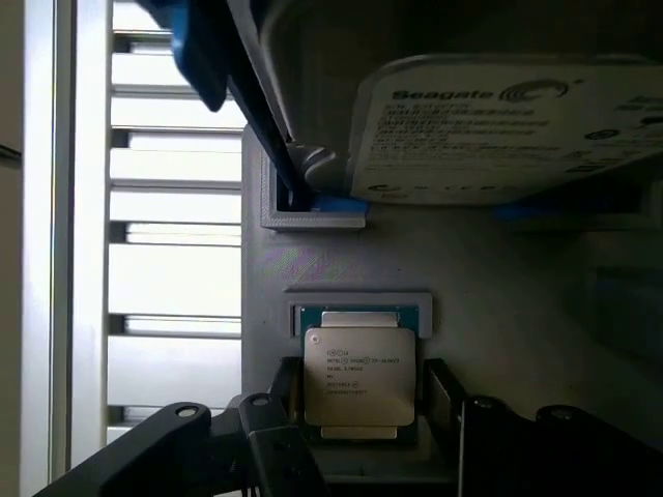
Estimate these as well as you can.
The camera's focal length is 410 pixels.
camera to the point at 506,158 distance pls 8.3 centimetres
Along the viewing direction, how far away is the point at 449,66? 4.5 centimetres
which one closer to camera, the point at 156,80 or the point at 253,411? the point at 253,411
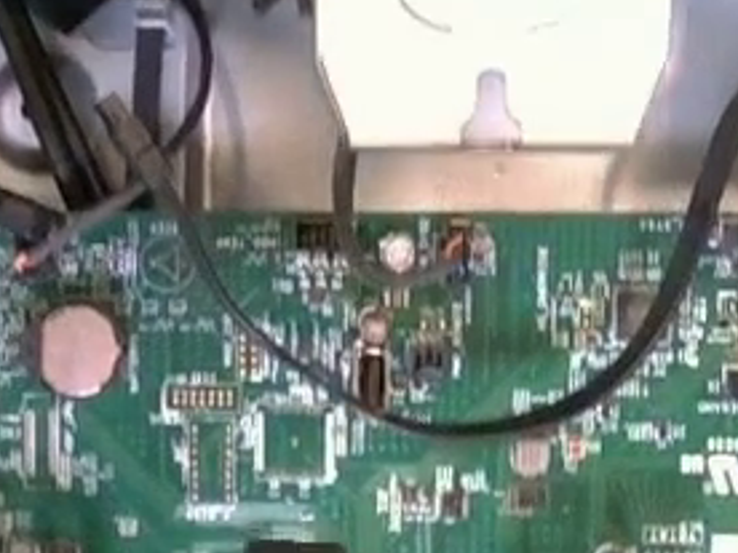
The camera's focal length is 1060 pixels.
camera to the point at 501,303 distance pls 23.6 centimetres
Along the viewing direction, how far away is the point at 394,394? 23.6 centimetres
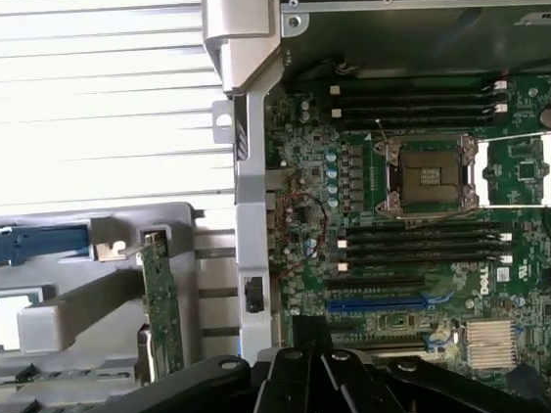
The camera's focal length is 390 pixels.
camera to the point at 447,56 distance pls 31.8 centimetres
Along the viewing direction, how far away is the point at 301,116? 35.7 centimetres
